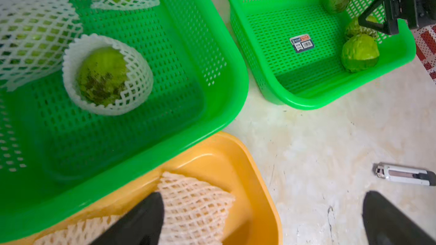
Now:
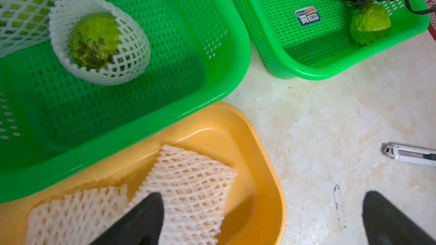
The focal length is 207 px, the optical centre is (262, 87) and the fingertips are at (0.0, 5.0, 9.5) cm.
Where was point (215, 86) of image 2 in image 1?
[215, 117]
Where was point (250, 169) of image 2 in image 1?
[247, 193]
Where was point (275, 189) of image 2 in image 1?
[270, 213]
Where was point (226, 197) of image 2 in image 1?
[224, 223]
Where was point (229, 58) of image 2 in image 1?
[229, 89]
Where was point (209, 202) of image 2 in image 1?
[207, 228]
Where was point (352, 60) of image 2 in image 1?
[344, 89]
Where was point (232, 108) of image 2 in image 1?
[230, 136]
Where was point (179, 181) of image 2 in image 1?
[179, 208]
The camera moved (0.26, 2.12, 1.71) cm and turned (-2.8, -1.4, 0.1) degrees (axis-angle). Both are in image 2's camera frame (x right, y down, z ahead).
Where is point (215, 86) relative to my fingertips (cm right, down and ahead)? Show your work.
In image 1: (215, 117)
Lens distortion: small, but non-square pixels can throw off triangulation
Estimated depth: about 21.0 cm
Right of the camera = (x - centre x) * depth / focal length = (215 - 262) * 21.0 / 207 = -4.8 cm
Down from the camera = (y - centre y) * depth / focal length = (86 - 87) * 21.0 / 207 = -0.1 cm
Offset = (right, down, depth) - fingertips = (-4.8, -0.1, 21.0) - (0.0, 5.0, 9.5) = (-4.8, -5.1, 11.5) cm
Between the fingers? no
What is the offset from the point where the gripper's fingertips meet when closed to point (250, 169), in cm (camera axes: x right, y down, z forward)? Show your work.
In image 1: (247, 193)
Lens distortion: small, but non-square pixels can throw off triangulation
Estimated depth: about 27.2 cm
Right of the camera: about -1.6 cm
Down from the camera: about 10.2 cm
Offset = (right, down, depth) - fingertips = (-1.6, 10.2, 27.2) - (0.0, 5.0, 9.5) = (-1.6, 5.2, 17.7) cm
Between the fingers? no
